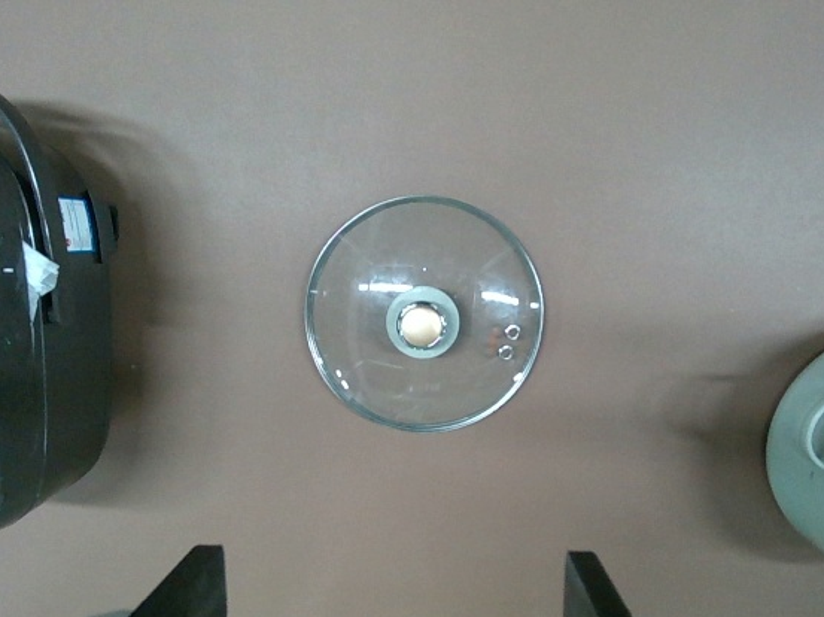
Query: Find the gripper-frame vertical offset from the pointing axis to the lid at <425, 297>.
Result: up: 91 millimeters
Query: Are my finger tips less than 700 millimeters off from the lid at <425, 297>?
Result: yep
